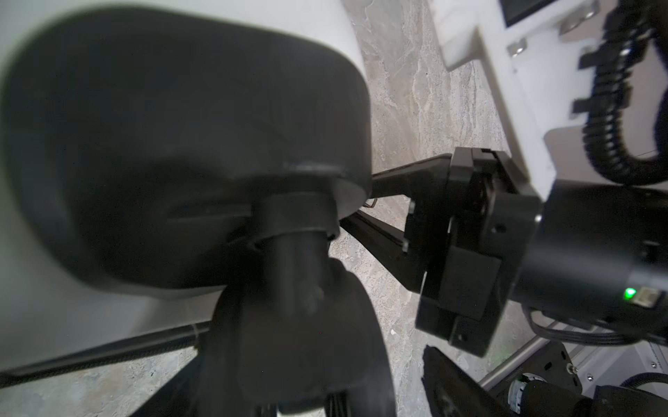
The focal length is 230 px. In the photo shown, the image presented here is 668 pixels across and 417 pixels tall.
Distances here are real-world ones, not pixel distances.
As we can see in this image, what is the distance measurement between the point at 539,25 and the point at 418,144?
27.7 centimetres

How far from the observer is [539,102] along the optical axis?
9.5cm

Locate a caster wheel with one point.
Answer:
[296,325]

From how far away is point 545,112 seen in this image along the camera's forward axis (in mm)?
96

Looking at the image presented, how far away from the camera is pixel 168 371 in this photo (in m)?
0.21

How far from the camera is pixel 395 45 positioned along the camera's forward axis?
1.232 ft

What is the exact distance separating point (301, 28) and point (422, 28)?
1.523 feet

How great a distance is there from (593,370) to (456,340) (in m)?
0.41

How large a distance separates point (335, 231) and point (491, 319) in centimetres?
7.9

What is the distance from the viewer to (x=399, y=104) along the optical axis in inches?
13.96

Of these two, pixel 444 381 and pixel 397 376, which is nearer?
pixel 444 381

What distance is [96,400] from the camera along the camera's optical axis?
19.8cm

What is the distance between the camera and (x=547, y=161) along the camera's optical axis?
86 millimetres

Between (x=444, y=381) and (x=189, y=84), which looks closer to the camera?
(x=189, y=84)

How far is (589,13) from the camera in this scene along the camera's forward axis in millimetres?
81

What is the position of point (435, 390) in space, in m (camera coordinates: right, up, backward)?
(0.040, -0.056, -0.082)

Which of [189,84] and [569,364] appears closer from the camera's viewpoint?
[189,84]

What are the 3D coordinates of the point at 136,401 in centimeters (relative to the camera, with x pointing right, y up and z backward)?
(-16.4, -14.9, -20.5)
